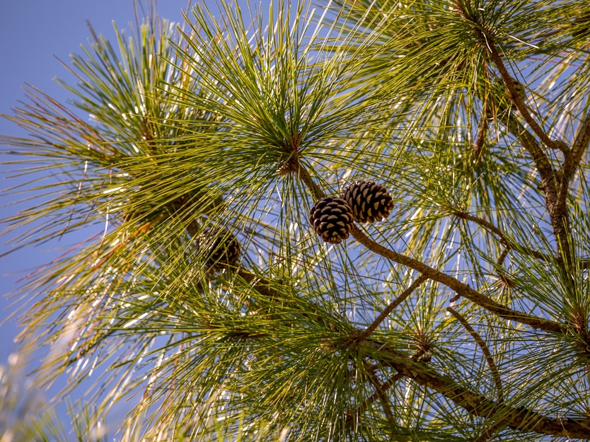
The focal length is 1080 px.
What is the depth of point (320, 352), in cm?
171.8
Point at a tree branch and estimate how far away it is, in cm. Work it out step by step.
Position in the image: (441, 276)
Edges: (297, 175), (567, 332)
Apparent span = √((567 − 297)² + (332 − 175)²) = 312 px
Real span ≈ 47.9 cm
Distance from the camera = focal length × real span / apparent span = 1080 × 47.9 / 312 = 165.8 cm
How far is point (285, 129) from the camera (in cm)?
162.1
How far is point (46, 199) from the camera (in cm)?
195.2
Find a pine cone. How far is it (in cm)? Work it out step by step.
Position in the image: (368, 201)
Edges: (344, 189), (390, 212)
Apparent span = √((390 − 344)² + (212 − 189)²) = 51 px
Real span ≈ 8.0 cm
Distance from the camera = focal length × real span / apparent span = 1080 × 8.0 / 51 = 169.4 cm
